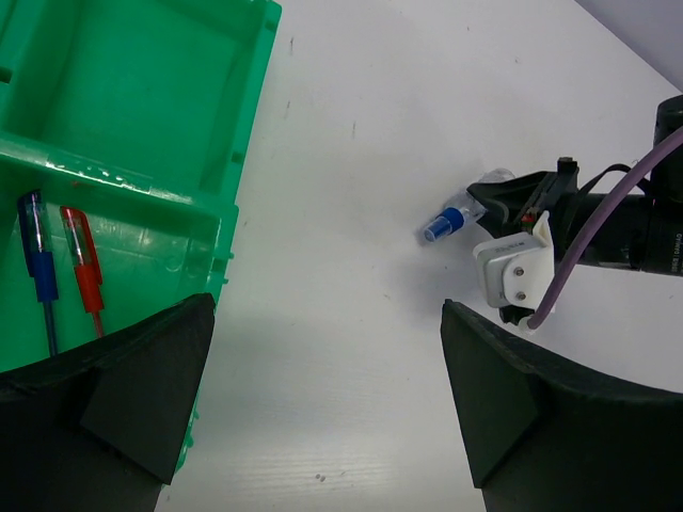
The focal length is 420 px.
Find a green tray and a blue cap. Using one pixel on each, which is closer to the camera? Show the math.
Green tray: pixel (129, 96), depth ≈ 28.2 cm
Blue cap: pixel (451, 219), depth ≈ 39.2 cm
Depths: 28.2 < 39.2
Closer: green tray
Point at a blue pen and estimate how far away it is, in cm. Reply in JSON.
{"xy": [32, 212], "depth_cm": 23.9}
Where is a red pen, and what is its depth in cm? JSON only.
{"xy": [79, 237], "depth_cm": 25.0}
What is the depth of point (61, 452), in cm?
7.1
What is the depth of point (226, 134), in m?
0.258
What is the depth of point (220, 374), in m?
0.303
